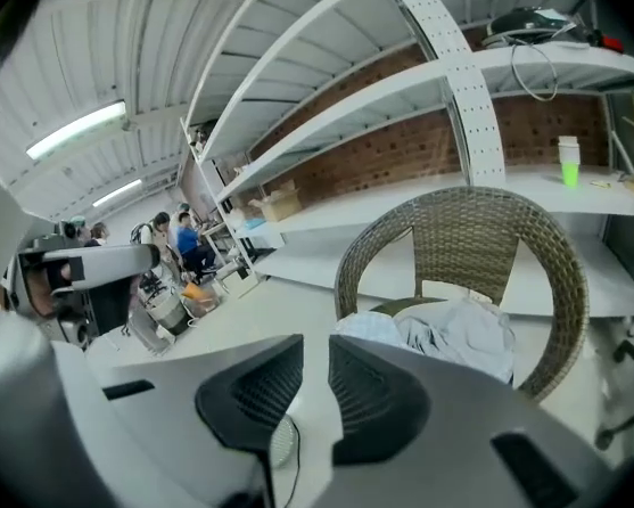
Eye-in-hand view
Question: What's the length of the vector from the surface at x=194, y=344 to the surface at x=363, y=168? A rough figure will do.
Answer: Approximately 2093mm.

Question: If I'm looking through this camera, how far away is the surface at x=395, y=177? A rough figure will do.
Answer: Approximately 1081mm.

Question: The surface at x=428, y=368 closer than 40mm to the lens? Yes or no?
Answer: No.

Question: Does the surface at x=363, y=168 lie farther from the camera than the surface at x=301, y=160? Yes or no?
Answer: No.

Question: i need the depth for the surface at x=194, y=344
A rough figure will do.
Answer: Approximately 1200mm.

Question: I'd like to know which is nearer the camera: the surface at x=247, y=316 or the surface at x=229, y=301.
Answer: The surface at x=247, y=316.

